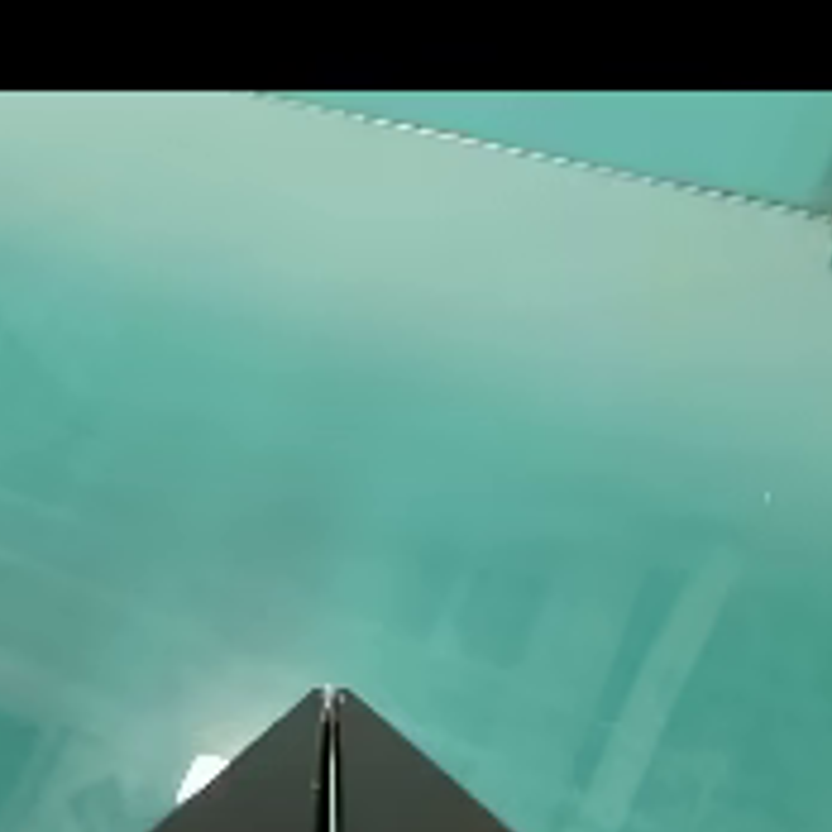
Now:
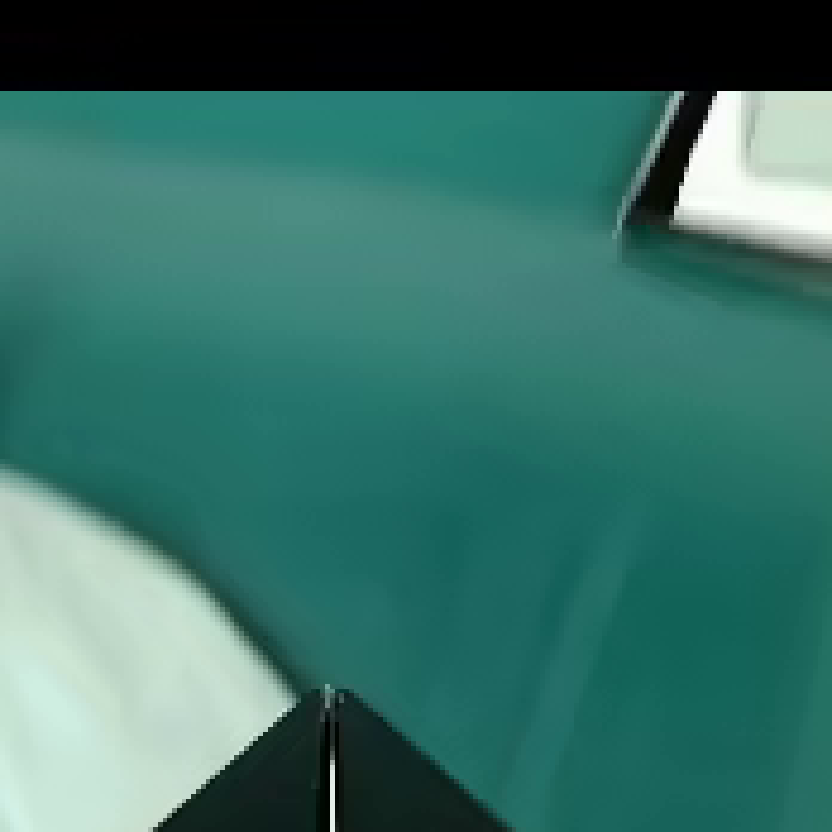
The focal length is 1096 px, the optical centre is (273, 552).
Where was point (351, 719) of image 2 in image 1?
on the gripper
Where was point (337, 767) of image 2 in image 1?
on the gripper
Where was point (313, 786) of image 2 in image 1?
on the gripper
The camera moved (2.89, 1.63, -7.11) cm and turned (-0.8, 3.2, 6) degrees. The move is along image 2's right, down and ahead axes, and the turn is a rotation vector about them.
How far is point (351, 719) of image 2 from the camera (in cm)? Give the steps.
Same point in image 1: it moves with the camera, so can't triangulate
Estimated depth ≈ 15.5 cm
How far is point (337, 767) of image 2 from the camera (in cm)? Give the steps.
Same point in image 1: it moves with the camera, so can't triangulate
Estimated depth ≈ 14.1 cm
